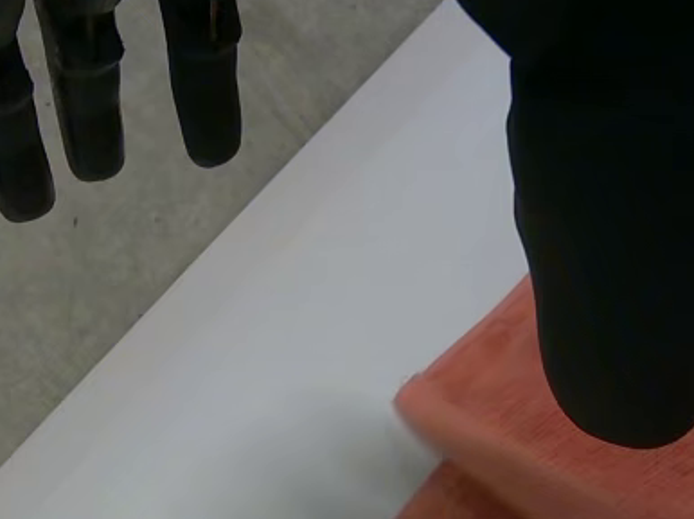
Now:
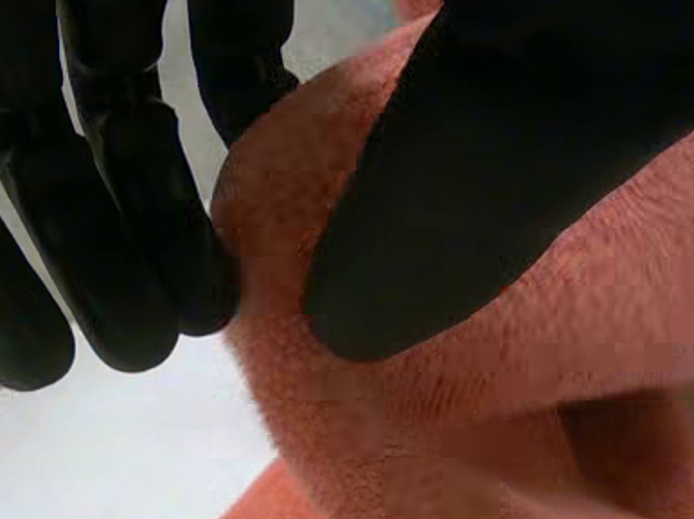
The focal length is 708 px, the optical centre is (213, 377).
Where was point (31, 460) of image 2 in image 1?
[333, 232]
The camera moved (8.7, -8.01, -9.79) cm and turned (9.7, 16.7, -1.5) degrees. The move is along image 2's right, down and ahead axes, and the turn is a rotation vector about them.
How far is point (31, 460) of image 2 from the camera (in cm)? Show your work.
Match in image 1: (333, 232)
Lens distortion: small
With the camera's turn undone = (333, 232) rotated by (-9.7, -16.7, 1.5) degrees = (126, 356)
Disparity in y = 356 - 460 = -104 px
Pixels from centre = 356 - 377 = -21 px
Depth = (focal length * move down - pixels from centre * move ahead) / disparity = (708 * (-8.01) - (-21) * (-9.79)) / (-104) = (-5671.08 - 205.59) / (-104) = -5876.67 / (-104) = 56.5 cm
